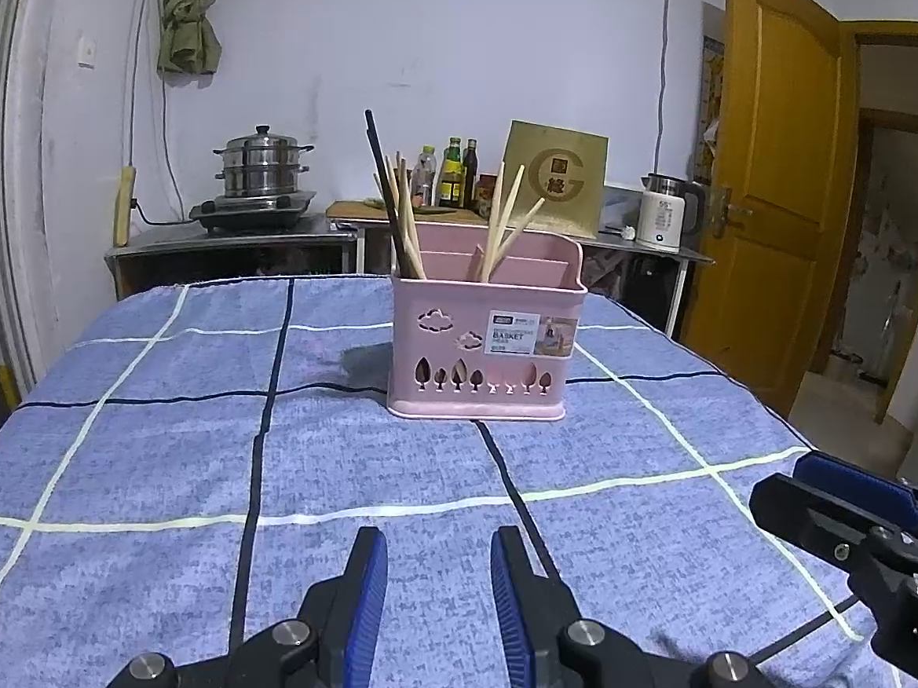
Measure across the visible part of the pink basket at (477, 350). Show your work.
True size ≈ 13.7 cm
Edge pixels: (393, 319), (575, 326)
Size in the image = √((575 − 393)² + (326 − 319)²) = 182 px
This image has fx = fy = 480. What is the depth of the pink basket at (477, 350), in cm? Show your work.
Distance = focal length × true size / size in the image = 480 × 13.7 / 182 = 36.1 cm
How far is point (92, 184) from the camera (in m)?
0.908
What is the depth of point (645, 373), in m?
0.491
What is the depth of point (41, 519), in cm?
22.7
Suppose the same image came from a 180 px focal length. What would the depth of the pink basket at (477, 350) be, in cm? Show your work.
Distance = focal length × true size / size in the image = 180 × 13.7 / 182 = 13.5 cm
